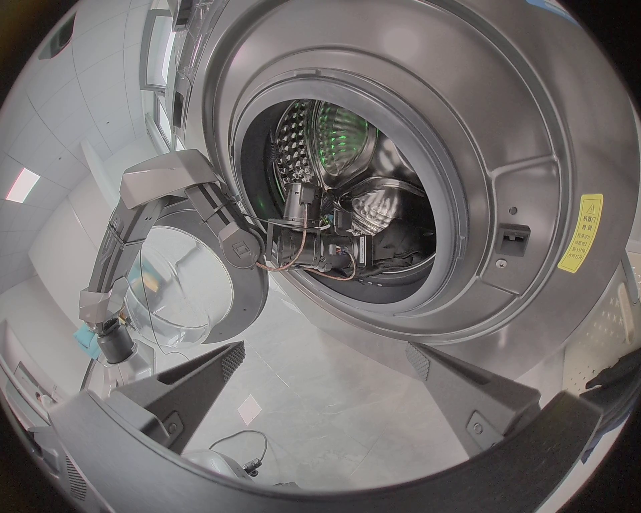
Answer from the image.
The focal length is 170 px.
1. what is distance of pixel 293,358 to the camera
Answer in a sentence.
I'd say 57.8 cm.
2. Can you tell if pixel 415,253 is closer to the camera than pixel 351,204?
Yes
3. Need the closer of pixel 413,397 and pixel 474,245 to the camera. Answer in a sentence.
Pretty sure it's pixel 474,245.
4. Find the depth of pixel 449,235. Answer in a sentence.
It's 10.3 cm away.
